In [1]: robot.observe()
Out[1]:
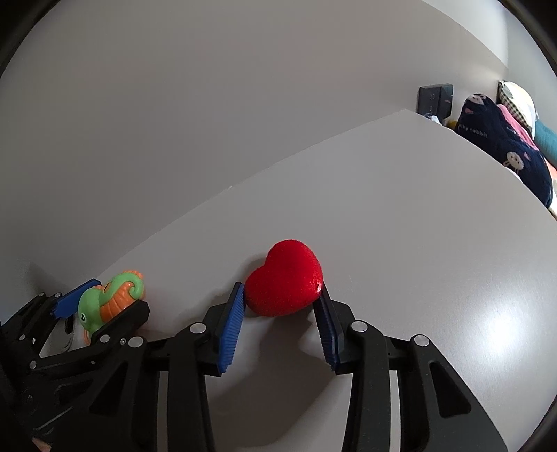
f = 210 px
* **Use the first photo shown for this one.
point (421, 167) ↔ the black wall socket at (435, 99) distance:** 264mm
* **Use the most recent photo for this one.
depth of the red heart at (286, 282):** 107mm
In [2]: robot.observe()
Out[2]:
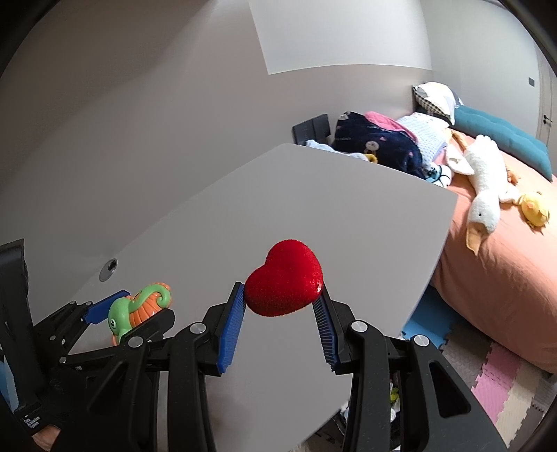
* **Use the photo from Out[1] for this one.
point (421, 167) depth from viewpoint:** 180mm
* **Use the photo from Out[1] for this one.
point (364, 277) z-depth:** 131mm
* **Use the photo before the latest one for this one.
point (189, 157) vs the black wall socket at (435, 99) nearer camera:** point (189, 157)
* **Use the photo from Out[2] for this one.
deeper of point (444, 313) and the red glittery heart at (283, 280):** point (444, 313)
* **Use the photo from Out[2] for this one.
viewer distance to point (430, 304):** 815mm
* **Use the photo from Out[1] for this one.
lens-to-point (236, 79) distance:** 141mm
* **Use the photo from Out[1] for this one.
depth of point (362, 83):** 199mm
